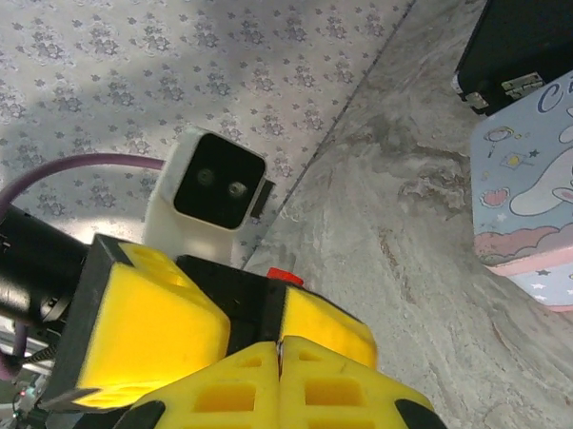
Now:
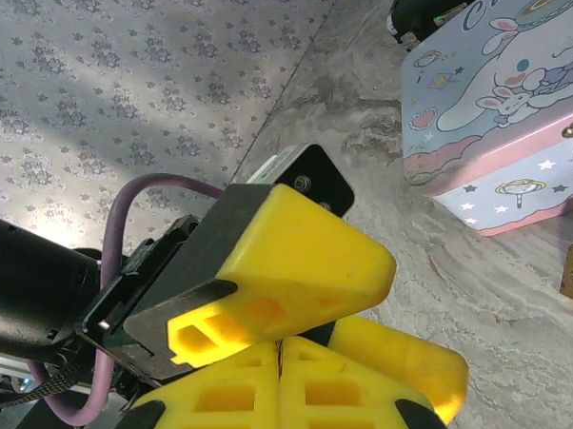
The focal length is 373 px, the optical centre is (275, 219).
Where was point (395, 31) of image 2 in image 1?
[460, 91]
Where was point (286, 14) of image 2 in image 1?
[341, 50]
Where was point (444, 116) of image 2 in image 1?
[518, 199]
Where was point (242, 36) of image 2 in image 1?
[298, 71]
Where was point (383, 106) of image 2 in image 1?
[442, 156]
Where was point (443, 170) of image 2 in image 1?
[517, 256]
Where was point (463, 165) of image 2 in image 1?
[538, 254]
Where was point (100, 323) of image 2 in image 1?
moved
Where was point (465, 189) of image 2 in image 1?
[538, 273]
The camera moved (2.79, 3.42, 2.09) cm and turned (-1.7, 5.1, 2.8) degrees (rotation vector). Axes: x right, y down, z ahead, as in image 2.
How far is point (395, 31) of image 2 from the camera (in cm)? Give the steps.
Same point in image 1: (460, 91)
Lens distortion: small
Without the rotation = (460, 91) rotated by (1.7, -5.1, -2.8) degrees = (416, 76)
Disparity in y = 76 - 31 = 45 px
Pixels from centre = 76 - 219 = -143 px
Depth = (focal length · move down - pixels from centre · move ahead) / disparity = (373 · 3.42 - (-143) · 2.09) / 45 = (1275.66 - (-298.87)) / 45 = 1574.53 / 45 = 35.0 cm
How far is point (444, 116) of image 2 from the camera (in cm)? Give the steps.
Same point in image 1: (518, 199)
Lens distortion: small
Without the rotation = (518, 199) rotated by (1.7, -5.1, -2.8) degrees = (472, 179)
Disparity in y = 179 - 116 = 63 px
Pixels from centre = 179 - 219 = -40 px
Depth = (focal length · move down - pixels from centre · move ahead) / disparity = (373 · 3.42 - (-40) · 2.09) / 63 = (1275.66 - (-83.6)) / 63 = 1359.26 / 63 = 21.6 cm
